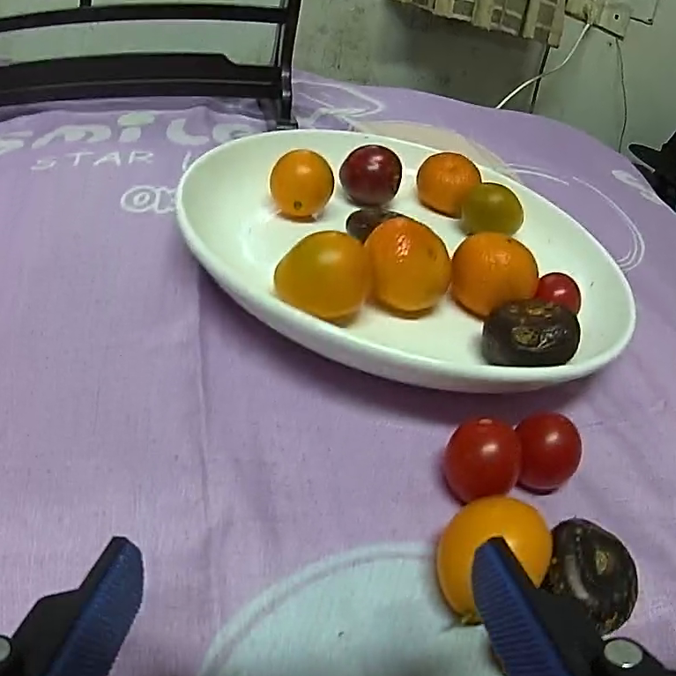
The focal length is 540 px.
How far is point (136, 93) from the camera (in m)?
0.391
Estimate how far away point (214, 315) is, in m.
0.236
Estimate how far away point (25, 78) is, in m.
0.359
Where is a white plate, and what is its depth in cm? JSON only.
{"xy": [228, 221], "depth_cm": 27.9}
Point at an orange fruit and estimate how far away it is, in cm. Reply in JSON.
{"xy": [410, 261], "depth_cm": 23.2}
